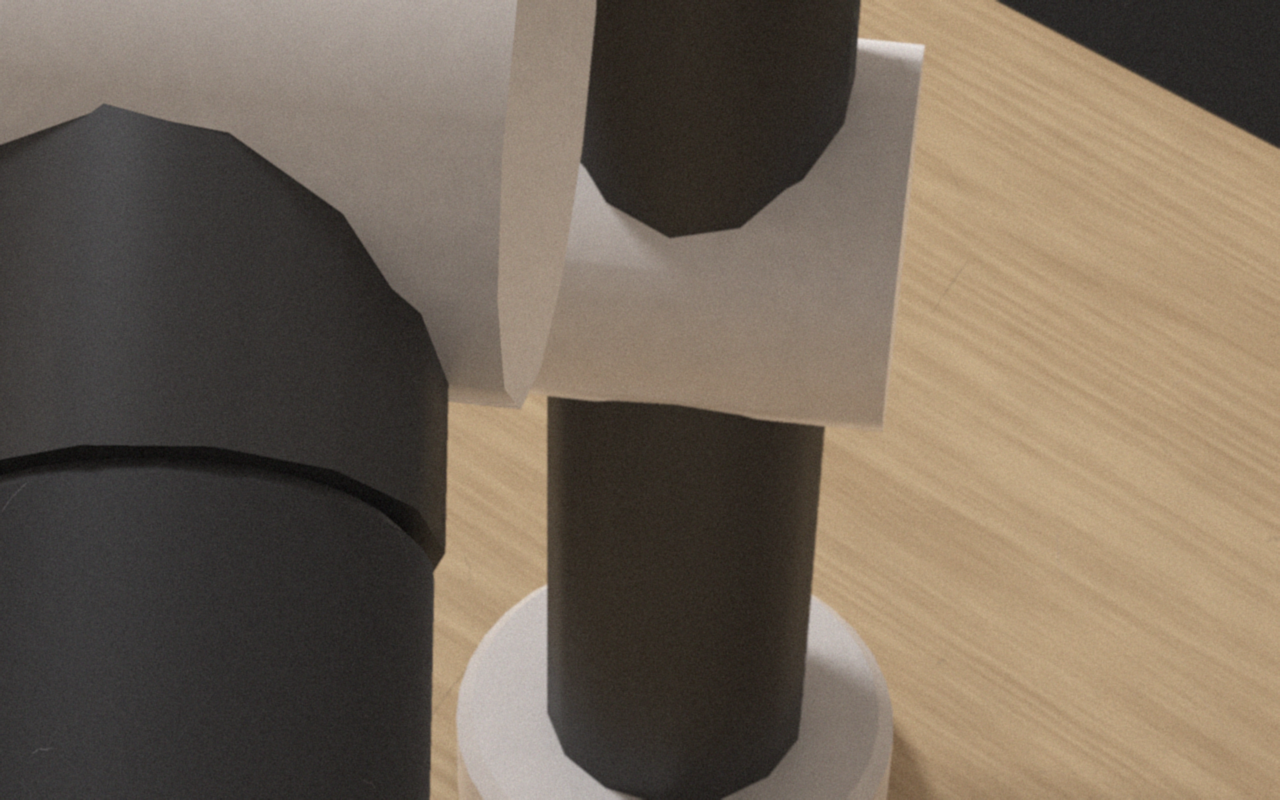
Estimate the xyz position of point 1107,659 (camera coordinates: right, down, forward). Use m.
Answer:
(0.127, 0.071, 0.920)

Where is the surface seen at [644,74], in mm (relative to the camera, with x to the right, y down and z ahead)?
(1, -65, 673)

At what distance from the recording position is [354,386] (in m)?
0.388

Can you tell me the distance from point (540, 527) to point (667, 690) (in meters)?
0.153

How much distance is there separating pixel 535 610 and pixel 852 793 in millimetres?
100

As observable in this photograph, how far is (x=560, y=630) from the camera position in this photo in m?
0.819

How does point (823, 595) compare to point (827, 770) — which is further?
point (823, 595)

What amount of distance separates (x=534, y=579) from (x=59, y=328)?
0.559 m

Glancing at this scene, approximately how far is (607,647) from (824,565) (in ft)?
0.501

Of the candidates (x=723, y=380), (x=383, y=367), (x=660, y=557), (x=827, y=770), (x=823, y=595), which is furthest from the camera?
(x=823, y=595)

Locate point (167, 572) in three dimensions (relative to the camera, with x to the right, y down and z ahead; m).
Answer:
(-0.052, 0.019, 0.369)

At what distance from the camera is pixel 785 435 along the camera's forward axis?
0.757m

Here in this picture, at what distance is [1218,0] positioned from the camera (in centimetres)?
230.1

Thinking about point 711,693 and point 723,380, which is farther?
point 711,693

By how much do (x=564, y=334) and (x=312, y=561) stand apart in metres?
0.340

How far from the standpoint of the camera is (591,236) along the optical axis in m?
0.705

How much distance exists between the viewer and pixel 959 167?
106.6 cm

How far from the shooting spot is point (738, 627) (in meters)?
0.794

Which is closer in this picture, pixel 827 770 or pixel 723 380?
pixel 723 380

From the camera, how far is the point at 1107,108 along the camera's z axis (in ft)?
3.572

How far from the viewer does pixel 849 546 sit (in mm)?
948

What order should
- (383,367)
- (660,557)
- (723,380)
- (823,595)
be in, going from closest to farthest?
1. (383,367)
2. (723,380)
3. (660,557)
4. (823,595)

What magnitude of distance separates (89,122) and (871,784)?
0.487m
